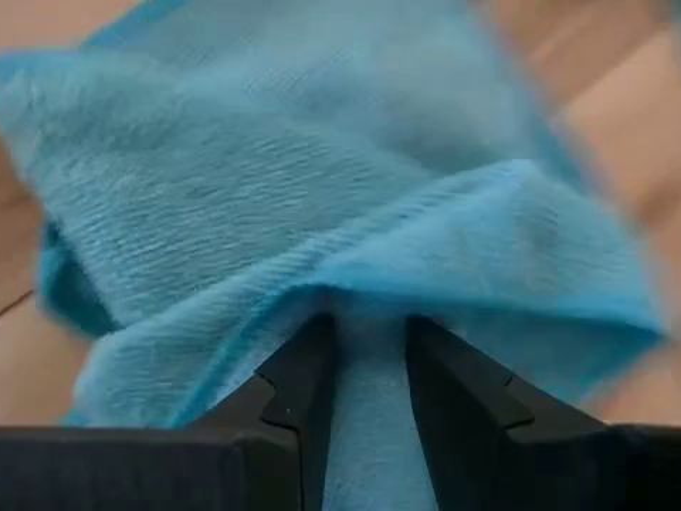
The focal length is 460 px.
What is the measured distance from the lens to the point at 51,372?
107 mm

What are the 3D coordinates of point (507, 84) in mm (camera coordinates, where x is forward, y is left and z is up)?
(135, -49, 50)

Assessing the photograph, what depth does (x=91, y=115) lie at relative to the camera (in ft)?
0.308

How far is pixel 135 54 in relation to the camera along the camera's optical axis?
4.21 inches

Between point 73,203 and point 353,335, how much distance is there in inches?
2.60

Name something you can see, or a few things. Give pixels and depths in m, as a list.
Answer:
- blue towel (345, 243): 0.101 m

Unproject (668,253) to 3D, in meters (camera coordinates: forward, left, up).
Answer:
(0.169, -0.121, 0.001)

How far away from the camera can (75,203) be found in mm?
94

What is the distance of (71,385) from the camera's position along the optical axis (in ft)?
0.355

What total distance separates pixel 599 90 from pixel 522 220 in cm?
9.0

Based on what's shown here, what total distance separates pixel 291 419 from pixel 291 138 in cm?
6.8

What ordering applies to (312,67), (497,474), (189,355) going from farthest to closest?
(312,67), (189,355), (497,474)

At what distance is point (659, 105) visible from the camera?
0.554ft

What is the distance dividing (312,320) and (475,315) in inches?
1.47

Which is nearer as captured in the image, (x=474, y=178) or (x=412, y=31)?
(x=474, y=178)

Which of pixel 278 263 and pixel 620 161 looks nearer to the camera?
pixel 278 263

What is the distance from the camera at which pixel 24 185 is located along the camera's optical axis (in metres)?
0.106

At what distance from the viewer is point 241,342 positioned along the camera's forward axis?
0.094 metres
